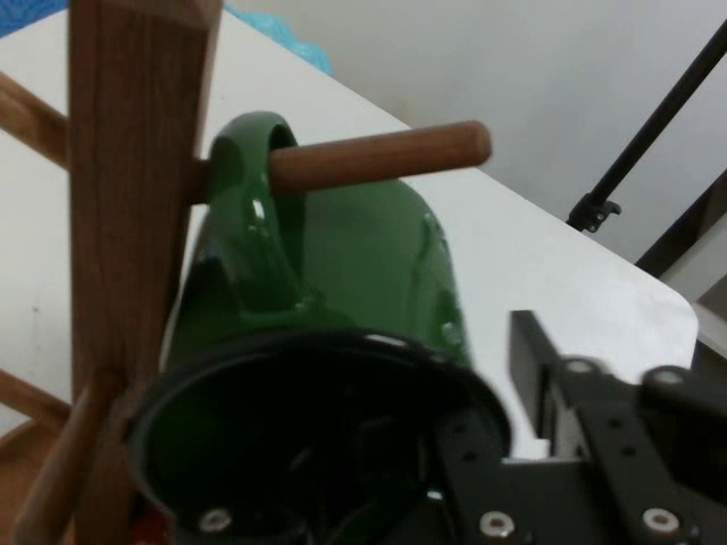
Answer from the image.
depth at the shared green mug @ [341, 283]: 15 cm
depth at the surface at [684, 38]: 86 cm
depth at the surface at [7, 26]: 58 cm
